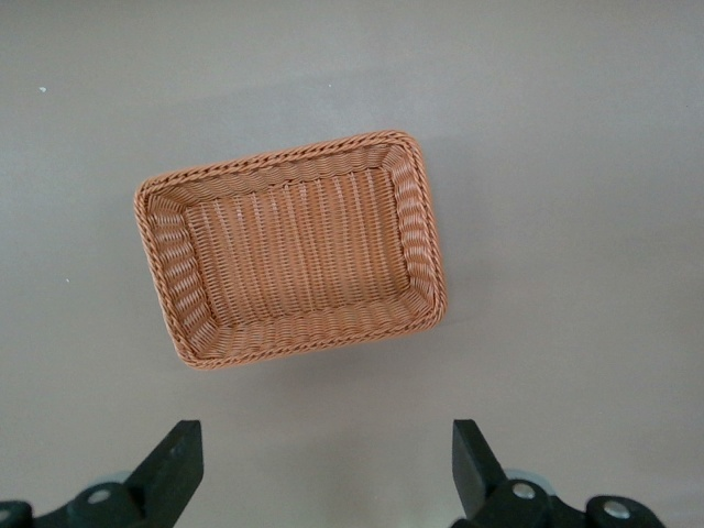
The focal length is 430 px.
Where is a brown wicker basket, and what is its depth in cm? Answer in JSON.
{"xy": [294, 250], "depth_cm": 56.1}
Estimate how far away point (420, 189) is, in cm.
49.9
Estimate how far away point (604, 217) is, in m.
0.56
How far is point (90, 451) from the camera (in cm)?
60.6
